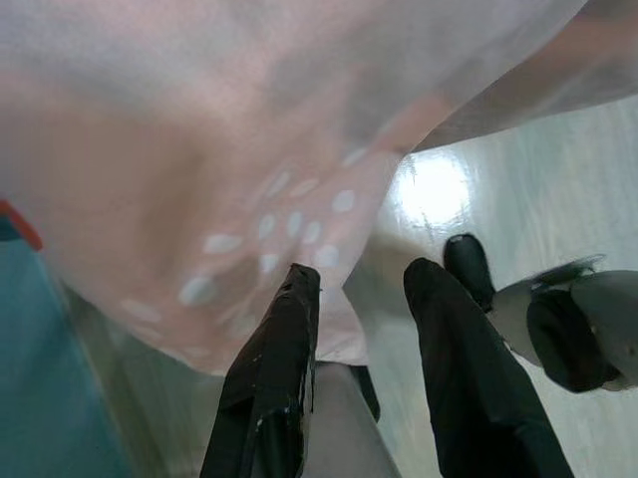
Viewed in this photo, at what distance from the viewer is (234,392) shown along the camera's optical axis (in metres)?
0.067

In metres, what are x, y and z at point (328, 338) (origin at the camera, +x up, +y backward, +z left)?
(-0.059, -0.239, -0.005)

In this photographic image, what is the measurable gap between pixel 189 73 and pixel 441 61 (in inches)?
3.26

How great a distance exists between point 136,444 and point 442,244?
58.8 cm

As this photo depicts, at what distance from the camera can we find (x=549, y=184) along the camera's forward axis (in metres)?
0.650

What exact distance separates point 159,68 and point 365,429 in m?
0.177

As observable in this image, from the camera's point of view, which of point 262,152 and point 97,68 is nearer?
point 97,68

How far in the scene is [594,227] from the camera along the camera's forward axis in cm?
66.4

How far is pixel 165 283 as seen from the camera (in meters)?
0.139

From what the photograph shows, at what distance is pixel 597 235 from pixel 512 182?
0.175 m

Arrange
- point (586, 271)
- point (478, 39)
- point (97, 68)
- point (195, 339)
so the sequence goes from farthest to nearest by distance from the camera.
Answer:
1. point (586, 271)
2. point (195, 339)
3. point (478, 39)
4. point (97, 68)

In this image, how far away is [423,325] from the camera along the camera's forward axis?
0.089 metres

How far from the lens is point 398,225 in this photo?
0.641 m

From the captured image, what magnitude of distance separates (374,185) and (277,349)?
157mm

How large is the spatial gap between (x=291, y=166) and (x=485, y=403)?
102mm

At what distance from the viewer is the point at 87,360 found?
0.600 meters

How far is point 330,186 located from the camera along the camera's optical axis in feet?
0.620

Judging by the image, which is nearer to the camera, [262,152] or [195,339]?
[262,152]

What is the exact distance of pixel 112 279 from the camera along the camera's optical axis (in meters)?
0.124

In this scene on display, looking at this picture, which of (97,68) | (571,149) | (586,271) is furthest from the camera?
(571,149)

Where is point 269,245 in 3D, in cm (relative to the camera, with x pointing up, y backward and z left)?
(-0.3, -17.2, 2.2)

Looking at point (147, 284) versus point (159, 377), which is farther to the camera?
point (159, 377)

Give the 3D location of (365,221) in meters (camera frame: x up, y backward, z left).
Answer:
(0.010, -0.236, -0.026)
